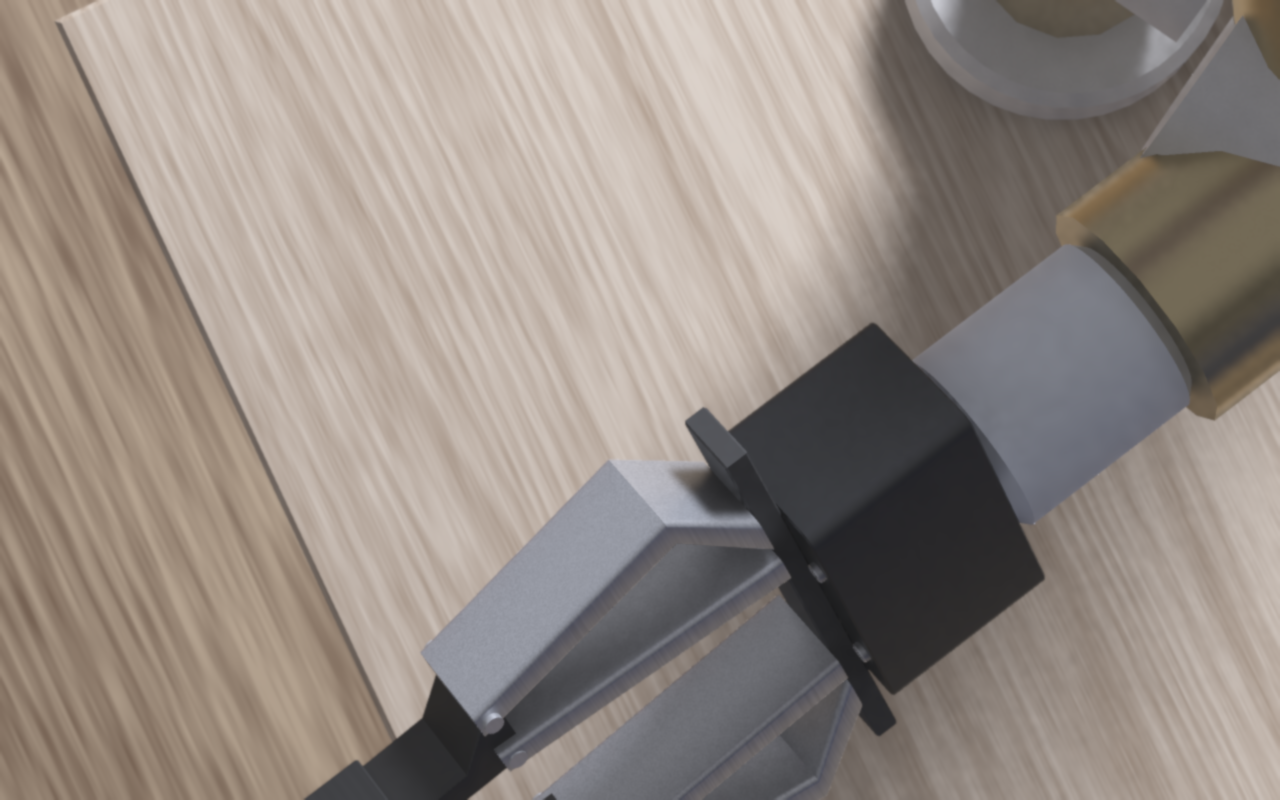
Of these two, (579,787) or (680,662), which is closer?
(579,787)

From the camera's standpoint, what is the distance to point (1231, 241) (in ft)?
3.159

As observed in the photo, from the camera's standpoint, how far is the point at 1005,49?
4.328 ft

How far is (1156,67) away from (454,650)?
45.5 cm

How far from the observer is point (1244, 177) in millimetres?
966

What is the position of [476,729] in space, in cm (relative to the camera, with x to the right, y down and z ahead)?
(-3.5, 7.1, 93.7)

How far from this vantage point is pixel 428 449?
1345mm

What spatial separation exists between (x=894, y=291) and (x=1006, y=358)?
384mm

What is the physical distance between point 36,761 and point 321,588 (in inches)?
38.12

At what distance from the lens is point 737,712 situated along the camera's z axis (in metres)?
0.988

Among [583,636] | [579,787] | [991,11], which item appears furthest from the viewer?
[991,11]

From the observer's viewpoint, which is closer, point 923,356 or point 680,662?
point 923,356

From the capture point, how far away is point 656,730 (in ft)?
3.261

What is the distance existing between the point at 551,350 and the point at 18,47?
1.019m

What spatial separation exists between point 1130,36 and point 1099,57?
1.1cm

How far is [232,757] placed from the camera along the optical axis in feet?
7.473

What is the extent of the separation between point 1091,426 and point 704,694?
4.30 inches

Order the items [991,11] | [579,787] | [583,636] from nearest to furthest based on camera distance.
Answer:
[583,636]
[579,787]
[991,11]

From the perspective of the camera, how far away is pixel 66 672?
2281 millimetres

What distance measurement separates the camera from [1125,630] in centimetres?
134.1

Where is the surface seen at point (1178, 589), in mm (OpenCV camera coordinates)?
(167, 59, 1342)

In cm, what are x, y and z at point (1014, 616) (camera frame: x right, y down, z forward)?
(11.6, 6.7, 134.2)

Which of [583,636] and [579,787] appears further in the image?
[579,787]
